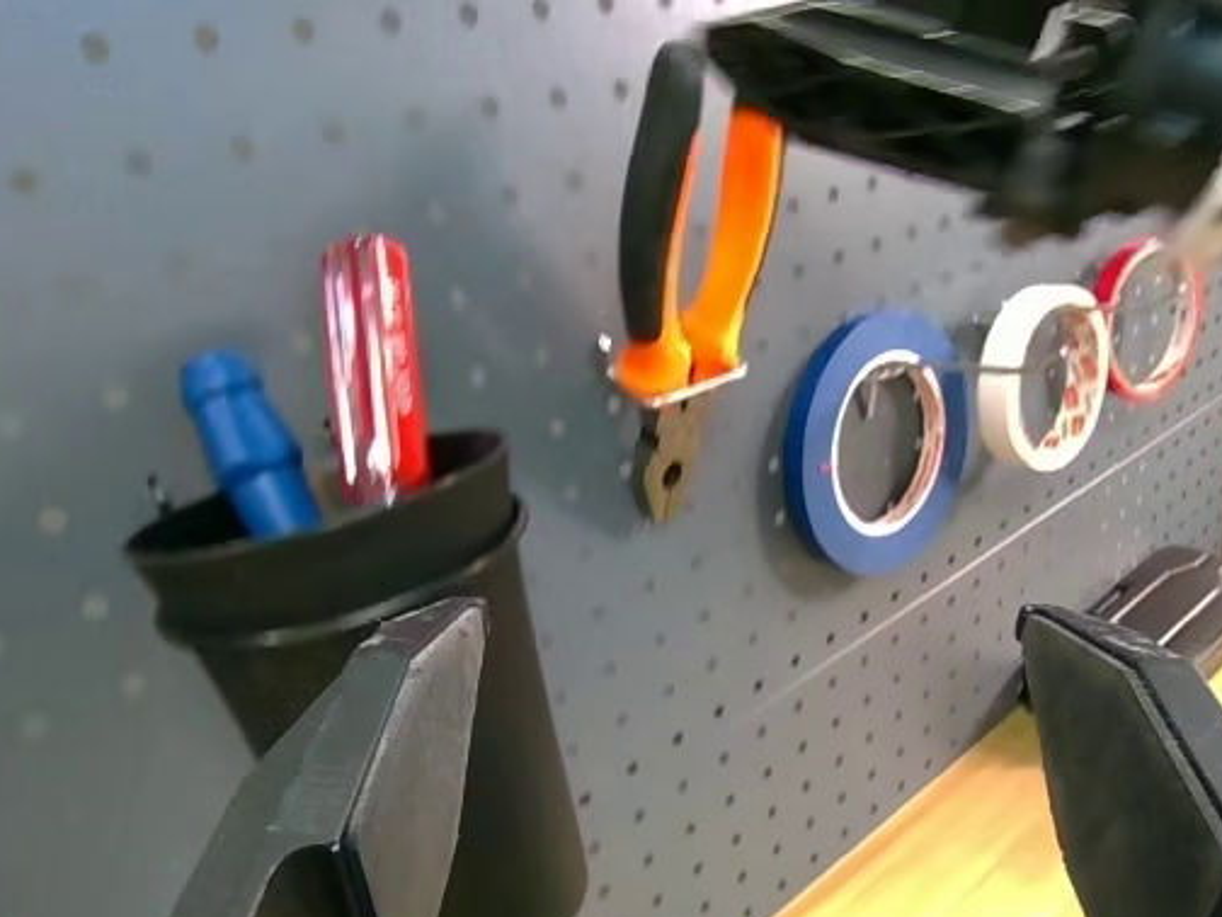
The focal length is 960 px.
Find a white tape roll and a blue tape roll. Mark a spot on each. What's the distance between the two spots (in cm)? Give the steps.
White tape roll: pixel (1087, 345), depth ≈ 48.2 cm
Blue tape roll: pixel (866, 547), depth ≈ 43.1 cm
Offset in the image plane ≈ 16.0 cm
Depth offset = 48.2 - 43.1 = 5.1 cm
Total distance = sqrt(offset in the image plane^2 + depth offset^2) = sqrt(16.0^2 + 5.1^2) = 16.8 cm
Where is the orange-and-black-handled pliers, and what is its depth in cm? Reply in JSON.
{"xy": [677, 352], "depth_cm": 30.3}
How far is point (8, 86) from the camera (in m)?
0.210
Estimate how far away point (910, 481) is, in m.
0.461
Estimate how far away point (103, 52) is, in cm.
21.9
